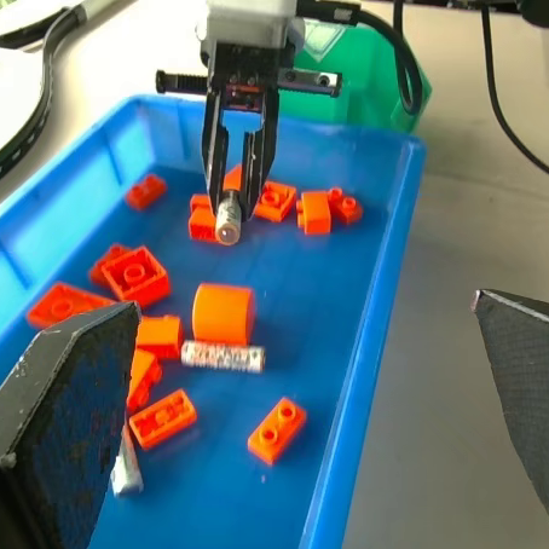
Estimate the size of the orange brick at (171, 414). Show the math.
Real size ≈ 3.1 cm
Opposite edges: (136, 435), (191, 403)
Size in the image = √((191 - 136)² + (435 - 403)²) = 64 px
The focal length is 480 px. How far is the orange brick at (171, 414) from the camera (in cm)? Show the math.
Depth = focal length · real size / size in the image = 480 · 3.1 / 64 = 23.2 cm
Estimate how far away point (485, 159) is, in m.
0.41
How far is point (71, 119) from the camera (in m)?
0.45
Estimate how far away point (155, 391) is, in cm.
25.8
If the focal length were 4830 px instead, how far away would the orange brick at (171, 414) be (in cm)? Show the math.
Depth = focal length · real size / size in the image = 4830 · 3.1 / 64 = 234.0 cm
